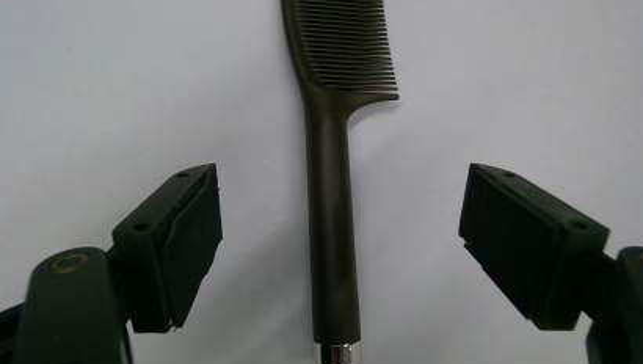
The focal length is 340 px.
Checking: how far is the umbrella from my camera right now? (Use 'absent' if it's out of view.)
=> absent
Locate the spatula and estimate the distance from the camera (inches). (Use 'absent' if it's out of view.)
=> absent
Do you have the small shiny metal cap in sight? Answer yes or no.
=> yes
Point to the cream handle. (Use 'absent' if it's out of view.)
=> absent
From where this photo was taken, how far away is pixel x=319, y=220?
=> around 5.5 inches
